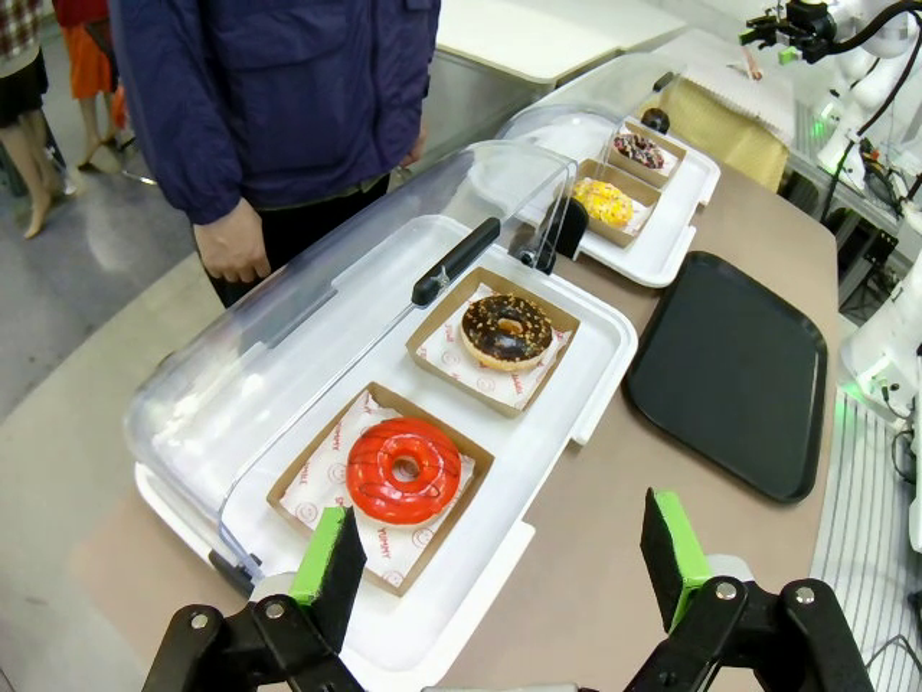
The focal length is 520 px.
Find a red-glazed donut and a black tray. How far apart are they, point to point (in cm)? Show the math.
Red-glazed donut: pixel (405, 500), depth ≈ 39.3 cm
Black tray: pixel (728, 371), depth ≈ 58.5 cm
Difference in the image plane ≈ 38.3 cm
Depth difference = 58.5 - 39.3 = 19.2 cm
Total distance = √(difference in the image plane² + depth difference²) = √(38.3² + 19.2²) = 42.8 cm
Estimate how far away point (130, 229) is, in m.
1.833
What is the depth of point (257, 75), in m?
0.483
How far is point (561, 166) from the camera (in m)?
0.520
